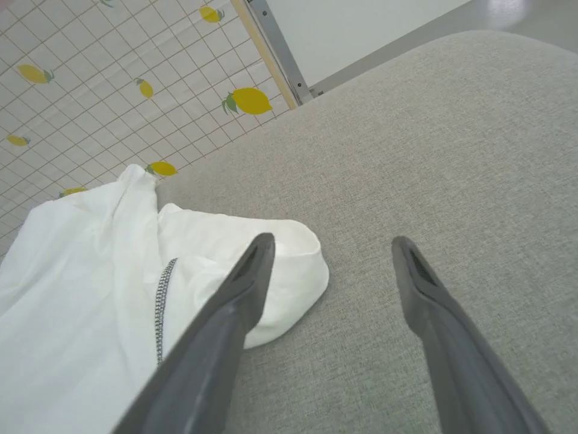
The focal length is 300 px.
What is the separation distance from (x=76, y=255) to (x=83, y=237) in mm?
20

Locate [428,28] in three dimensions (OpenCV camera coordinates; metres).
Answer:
(0.460, -0.624, 0.920)

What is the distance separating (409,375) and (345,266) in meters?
0.071

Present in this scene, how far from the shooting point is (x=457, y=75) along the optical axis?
264mm

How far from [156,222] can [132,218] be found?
1.27 inches

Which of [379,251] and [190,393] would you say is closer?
[190,393]

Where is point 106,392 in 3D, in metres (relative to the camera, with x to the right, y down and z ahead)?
(-0.120, 0.115, 0.205)

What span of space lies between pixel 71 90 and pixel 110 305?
2.323ft

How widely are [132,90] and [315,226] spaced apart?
0.737 metres

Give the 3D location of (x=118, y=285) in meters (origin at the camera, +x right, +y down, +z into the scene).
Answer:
(-0.136, 0.055, 0.255)

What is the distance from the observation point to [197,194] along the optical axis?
12.79 inches

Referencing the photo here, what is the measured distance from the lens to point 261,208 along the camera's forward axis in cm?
25.8

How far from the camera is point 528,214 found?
163 mm

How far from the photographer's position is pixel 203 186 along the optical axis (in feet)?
1.090

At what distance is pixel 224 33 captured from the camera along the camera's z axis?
2.260 feet

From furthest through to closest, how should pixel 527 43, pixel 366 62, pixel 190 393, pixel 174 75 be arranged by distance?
pixel 366 62 → pixel 174 75 → pixel 527 43 → pixel 190 393

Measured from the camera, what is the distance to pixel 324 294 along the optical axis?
18.7cm

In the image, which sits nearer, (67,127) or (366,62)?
(67,127)

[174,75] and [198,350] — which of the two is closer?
[198,350]

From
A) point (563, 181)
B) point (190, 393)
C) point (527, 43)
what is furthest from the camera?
point (527, 43)

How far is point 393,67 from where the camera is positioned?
32.4 cm

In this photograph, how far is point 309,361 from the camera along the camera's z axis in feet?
0.547

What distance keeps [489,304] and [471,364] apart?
0.111m
